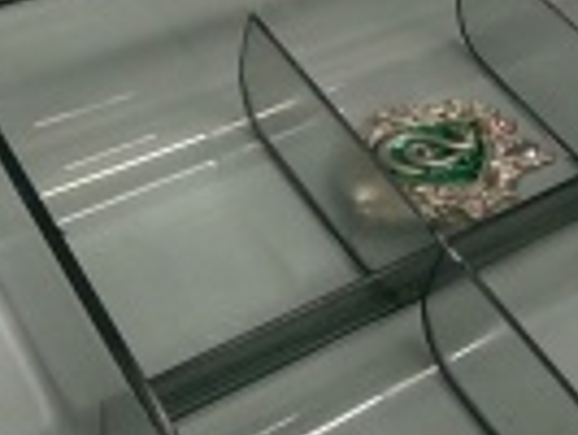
proximity winner pixel (158, 263) vs pixel (558, 167): pixel (158, 263)
the shiny green brooch at (449, 158) z-depth (inches): 7
pixel (158, 319) observed depth (inches): 7
estimated depth of pixel (267, 389) (inches): 6
